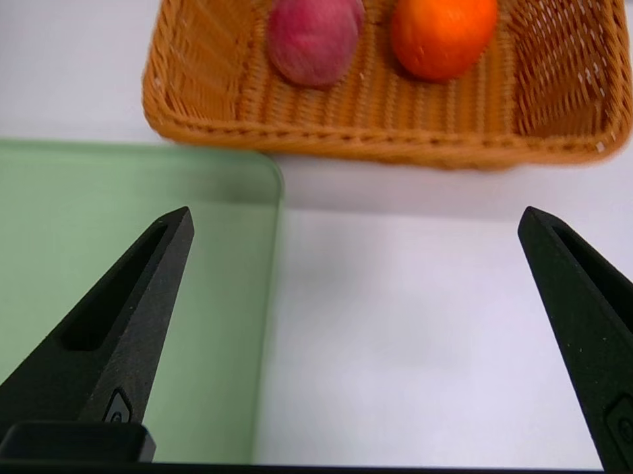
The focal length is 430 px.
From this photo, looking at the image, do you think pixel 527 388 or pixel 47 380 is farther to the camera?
pixel 527 388

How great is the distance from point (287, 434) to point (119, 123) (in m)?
0.293

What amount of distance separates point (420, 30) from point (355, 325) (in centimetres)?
21.1

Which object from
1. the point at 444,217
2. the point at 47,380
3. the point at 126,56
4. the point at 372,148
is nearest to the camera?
the point at 47,380

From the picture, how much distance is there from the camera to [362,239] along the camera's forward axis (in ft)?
1.088

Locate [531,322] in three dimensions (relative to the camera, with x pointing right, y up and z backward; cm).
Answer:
(15.4, -6.2, -30.5)

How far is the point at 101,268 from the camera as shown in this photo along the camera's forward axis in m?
0.330

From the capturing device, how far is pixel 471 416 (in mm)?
285

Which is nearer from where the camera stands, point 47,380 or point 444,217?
point 47,380

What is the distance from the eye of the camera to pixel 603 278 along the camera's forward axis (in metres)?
0.096

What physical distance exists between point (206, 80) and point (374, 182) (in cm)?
15.1

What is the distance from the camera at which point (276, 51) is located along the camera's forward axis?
32.4cm

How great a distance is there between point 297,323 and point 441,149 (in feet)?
0.510

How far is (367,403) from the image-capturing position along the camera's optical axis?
29.1 centimetres

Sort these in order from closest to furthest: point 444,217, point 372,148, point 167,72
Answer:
point 372,148
point 167,72
point 444,217

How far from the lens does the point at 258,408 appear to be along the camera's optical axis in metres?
0.291

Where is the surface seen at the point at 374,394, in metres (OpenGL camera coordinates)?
(0.040, -0.108, -0.293)

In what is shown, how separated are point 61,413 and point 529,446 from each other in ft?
0.981

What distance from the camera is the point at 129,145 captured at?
14.18 inches

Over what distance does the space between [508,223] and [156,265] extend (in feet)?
0.977

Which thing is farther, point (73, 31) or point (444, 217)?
point (73, 31)

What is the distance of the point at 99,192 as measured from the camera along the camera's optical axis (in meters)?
0.353

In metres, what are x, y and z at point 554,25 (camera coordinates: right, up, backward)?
(0.175, 0.155, -0.314)
